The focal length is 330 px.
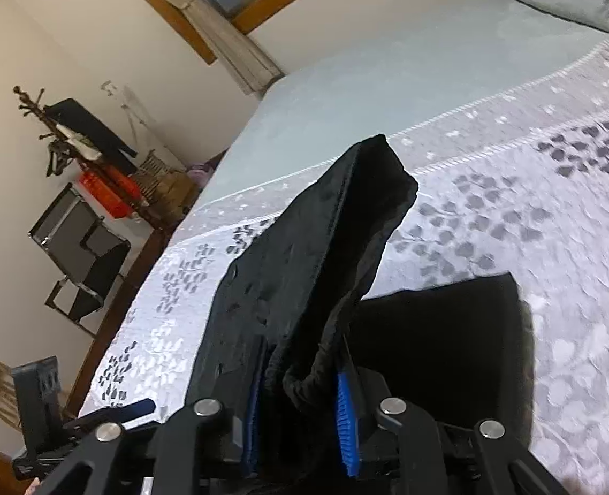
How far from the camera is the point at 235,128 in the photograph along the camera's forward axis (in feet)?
8.29

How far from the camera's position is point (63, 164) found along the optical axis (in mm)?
1777

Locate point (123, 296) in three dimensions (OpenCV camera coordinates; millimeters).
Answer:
(-1370, 359, 2196)

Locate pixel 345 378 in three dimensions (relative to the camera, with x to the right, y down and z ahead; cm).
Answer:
(1.2, 3.8, 9.0)

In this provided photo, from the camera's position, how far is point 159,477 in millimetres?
50

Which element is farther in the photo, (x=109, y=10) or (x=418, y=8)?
(x=109, y=10)

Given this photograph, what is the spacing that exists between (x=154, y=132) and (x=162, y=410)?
2.69 metres

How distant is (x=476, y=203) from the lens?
0.36 meters

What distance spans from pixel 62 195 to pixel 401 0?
7.199 feet

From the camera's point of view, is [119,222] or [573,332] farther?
[119,222]

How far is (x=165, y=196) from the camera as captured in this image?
2.44 m

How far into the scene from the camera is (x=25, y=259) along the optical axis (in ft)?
5.40

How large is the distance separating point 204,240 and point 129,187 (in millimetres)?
1727

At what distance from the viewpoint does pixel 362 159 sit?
0.423ft

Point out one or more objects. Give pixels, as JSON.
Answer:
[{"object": "pants", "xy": [315, 260]}]

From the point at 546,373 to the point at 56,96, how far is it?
3.04 meters

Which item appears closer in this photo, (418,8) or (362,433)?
(362,433)

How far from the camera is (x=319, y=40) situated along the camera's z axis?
176.4cm
